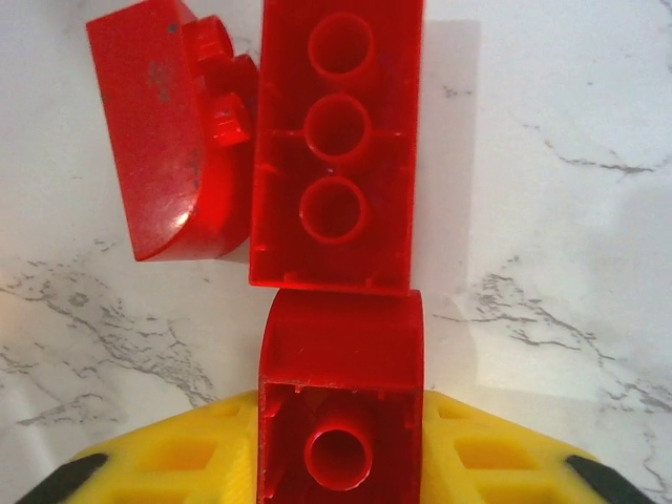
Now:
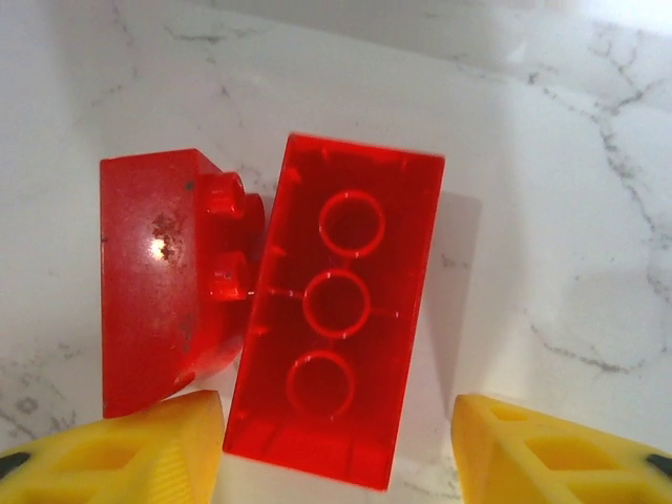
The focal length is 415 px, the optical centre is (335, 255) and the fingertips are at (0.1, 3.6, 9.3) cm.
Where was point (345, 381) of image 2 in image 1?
[356, 202]
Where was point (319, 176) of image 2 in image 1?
[302, 5]
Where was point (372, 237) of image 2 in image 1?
[363, 57]
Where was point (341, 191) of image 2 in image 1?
[326, 15]
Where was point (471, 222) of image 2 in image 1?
[470, 45]
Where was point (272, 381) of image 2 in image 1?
[286, 215]
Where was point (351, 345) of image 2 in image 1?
[356, 170]
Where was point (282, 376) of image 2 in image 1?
[295, 209]
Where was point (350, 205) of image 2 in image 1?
[336, 29]
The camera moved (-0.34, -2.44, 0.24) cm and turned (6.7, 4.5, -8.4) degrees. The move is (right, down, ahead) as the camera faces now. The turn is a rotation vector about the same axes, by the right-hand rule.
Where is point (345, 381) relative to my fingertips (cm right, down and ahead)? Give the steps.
In image 1: (356, 202)
Lens distortion: small
Corrected for the turn = (356, 202) rotated by (-6.7, -4.5, 8.4) degrees = (327, 252)
Shift in y = 252 - 381 = -129 px
Pixels from centre = 252 - 255 = -3 px
Depth = (focal length · move down - pixels from centre · move ahead) / shift = (415 · (-2.44) - (-3) · 0.24) / (-129) = (-1012.6 - (-0.72)) / (-129) = -1011.88 / (-129) = 7.8 cm
Right of the camera = (x - centre x) · depth / focal length = (345 - 335) · 7.8 / 415 = 0.2 cm
Down from the camera = (y - centre y) · depth / focal length = (381 - 255) · 7.8 / 415 = 2.4 cm
Offset = (right, down, depth) - fingertips = (0.2, 2.4, 7.8) - (0.1, 3.6, 9.3) = (0.1, -1.2, -1.5) cm
Would closing now pinch that exact spot? maybe
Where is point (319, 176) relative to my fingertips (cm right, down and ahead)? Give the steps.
In image 1: (302, 5)
Lens distortion: small
Corrected for the turn = (302, 5) rotated by (-6.7, -4.5, 8.4) degrees = (304, 61)
Shift in y = 61 - 176 = -115 px
Pixels from centre = 61 - 255 = -194 px
Depth = (focal length · move down - pixels from centre · move ahead) / shift = (415 · (-2.44) - (-194) · 0.24) / (-115) = (-1012.6 - (-46.56)) / (-115) = -966.04 / (-115) = 8.4 cm
Right of the camera = (x - centre x) · depth / focal length = (319 - 335) · 8.4 / 415 = -0.3 cm
Down from the camera = (y - centre y) · depth / focal length = (176 - 255) · 8.4 / 415 = -1.6 cm
Offset = (right, down, depth) - fingertips = (-0.3, -1.6, 8.4) - (0.1, 3.6, 9.3) = (-0.4, -5.2, -0.9) cm
Would closing now pinch that exact spot? no
